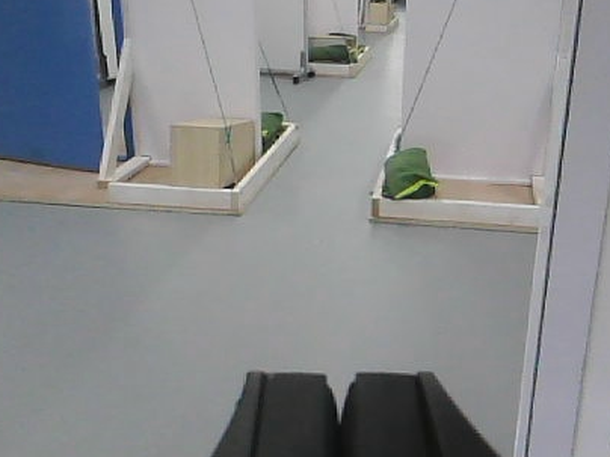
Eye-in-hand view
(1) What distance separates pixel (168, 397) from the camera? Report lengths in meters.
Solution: 1.760 m
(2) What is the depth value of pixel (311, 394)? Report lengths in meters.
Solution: 0.105 m
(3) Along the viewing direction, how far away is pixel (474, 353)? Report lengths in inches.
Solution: 75.2 in
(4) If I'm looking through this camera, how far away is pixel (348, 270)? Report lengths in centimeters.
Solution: 238.3 cm
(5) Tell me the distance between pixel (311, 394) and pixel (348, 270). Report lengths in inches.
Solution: 90.0 in
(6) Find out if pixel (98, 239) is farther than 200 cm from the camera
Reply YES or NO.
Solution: YES
